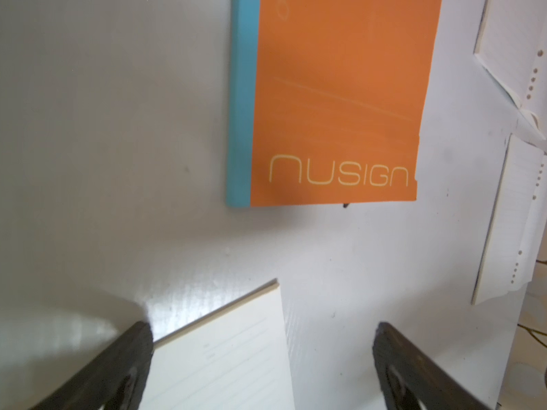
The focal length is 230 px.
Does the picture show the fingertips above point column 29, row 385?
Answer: yes
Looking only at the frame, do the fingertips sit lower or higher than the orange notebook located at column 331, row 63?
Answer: lower
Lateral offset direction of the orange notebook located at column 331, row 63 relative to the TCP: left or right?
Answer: right
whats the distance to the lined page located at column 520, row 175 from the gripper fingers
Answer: 42.2 centimetres
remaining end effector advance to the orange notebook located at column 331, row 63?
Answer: 7.7 centimetres
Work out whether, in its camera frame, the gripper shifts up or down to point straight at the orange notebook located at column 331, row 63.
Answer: up
